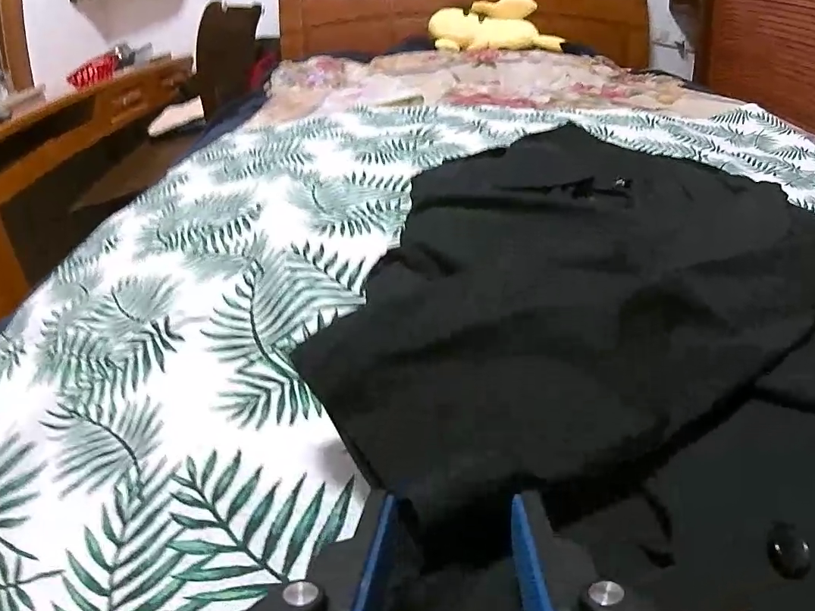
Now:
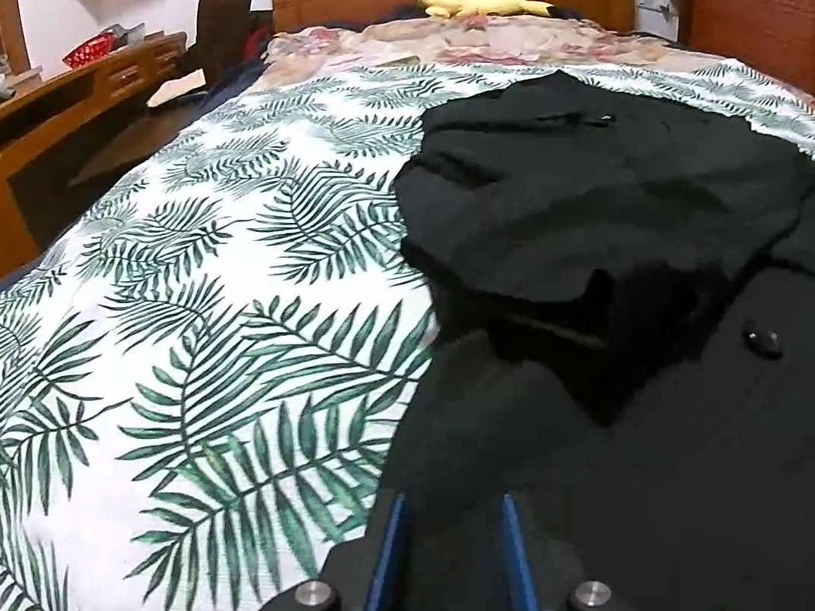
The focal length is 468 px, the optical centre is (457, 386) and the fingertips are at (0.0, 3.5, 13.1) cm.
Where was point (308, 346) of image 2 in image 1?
[237, 551]
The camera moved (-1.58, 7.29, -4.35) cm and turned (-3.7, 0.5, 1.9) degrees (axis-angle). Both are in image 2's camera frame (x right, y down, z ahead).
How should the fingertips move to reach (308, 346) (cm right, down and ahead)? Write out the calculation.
Same point in image 1: (237, 551)
Lens distortion: too large to triangulate
Depth by eye ≈ 20.6 cm
Right of the camera ≈ -6.8 cm
Down from the camera ≈ -1.8 cm
From the fingertips = (right, down, depth) − fingertips = (-6.8, -1.8, 20.6) − (0.0, 3.5, 13.1) = (-6.8, -5.3, 7.5) cm
If I closed now, would that point be between the fingertips? no
